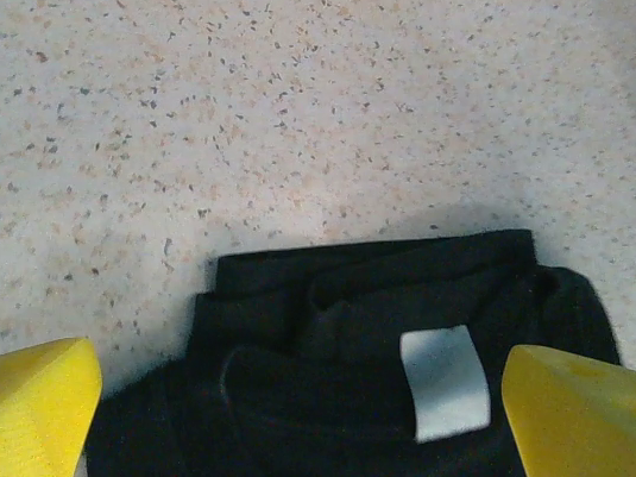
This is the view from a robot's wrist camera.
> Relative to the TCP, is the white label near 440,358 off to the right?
Yes
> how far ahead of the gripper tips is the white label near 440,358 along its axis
74 millimeters
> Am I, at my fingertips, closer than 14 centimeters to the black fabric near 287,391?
Yes
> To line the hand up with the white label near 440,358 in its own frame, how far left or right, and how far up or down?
Right 58 millimeters, down 73 millimeters
